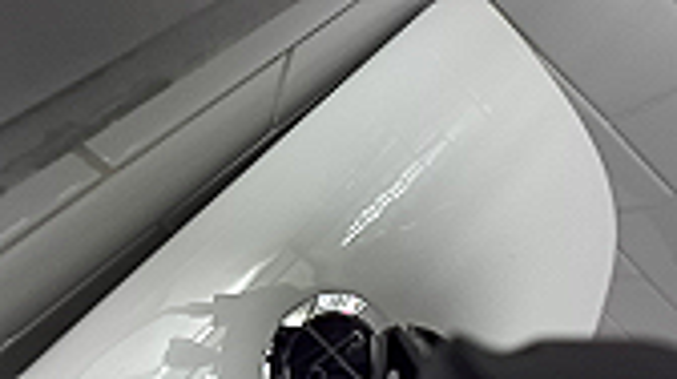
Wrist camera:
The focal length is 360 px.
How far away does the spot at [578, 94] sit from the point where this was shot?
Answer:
11.1 inches.
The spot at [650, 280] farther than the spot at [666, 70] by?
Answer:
4.4 inches.
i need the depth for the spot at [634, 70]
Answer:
9.7 inches.
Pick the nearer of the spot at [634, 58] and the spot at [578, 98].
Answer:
The spot at [634, 58].
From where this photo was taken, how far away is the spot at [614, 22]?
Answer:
9.4 inches.
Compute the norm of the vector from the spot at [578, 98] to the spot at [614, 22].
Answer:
2.4 inches.
